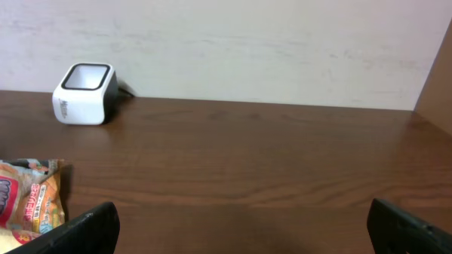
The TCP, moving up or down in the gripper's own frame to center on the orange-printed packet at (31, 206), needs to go 10.5 cm down.
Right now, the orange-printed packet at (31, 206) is 27.5 cm from the gripper tips.
